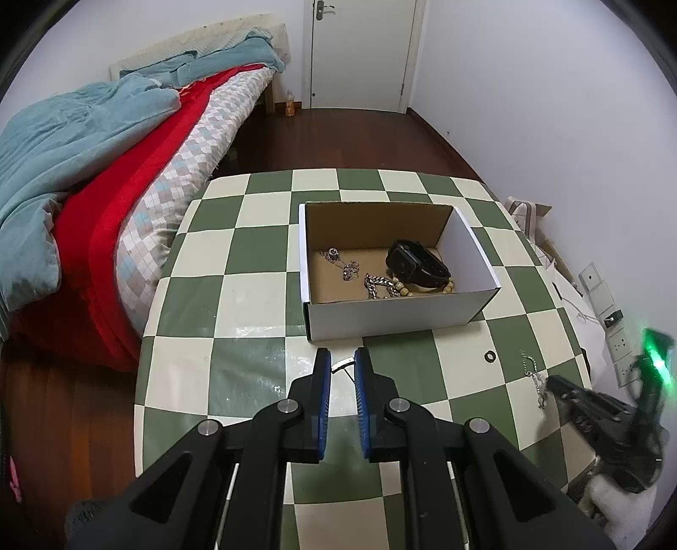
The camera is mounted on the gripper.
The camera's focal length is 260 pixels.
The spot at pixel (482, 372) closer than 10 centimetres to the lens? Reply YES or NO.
NO.
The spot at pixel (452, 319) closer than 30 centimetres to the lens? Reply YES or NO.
YES.
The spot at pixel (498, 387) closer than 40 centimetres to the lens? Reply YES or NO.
YES.
